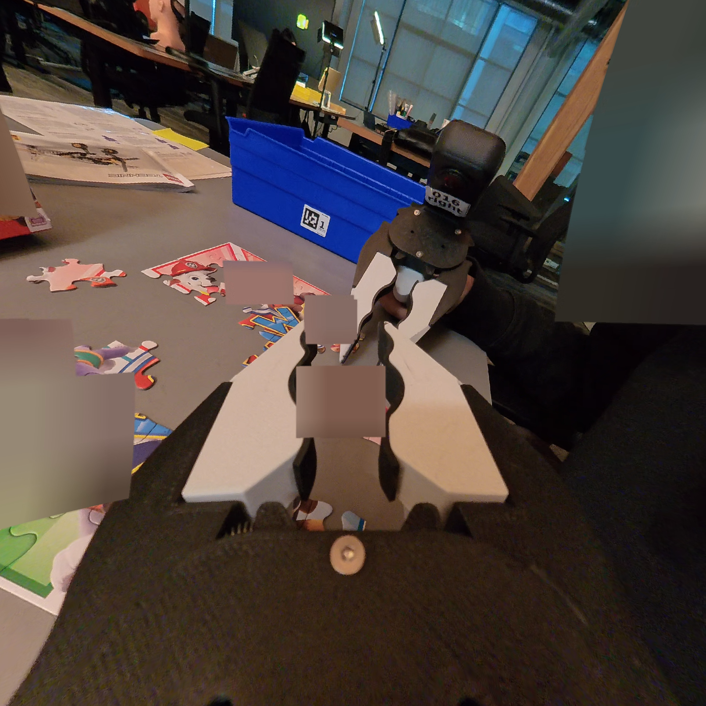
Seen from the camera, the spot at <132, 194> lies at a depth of 35.9 cm.
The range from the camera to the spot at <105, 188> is 34.8 cm.
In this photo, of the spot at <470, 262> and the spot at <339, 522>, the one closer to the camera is the spot at <339, 522>.
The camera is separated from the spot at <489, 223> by 209.4 cm.
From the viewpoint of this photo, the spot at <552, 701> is 3.7 cm away.
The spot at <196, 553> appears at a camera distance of 5.0 cm.
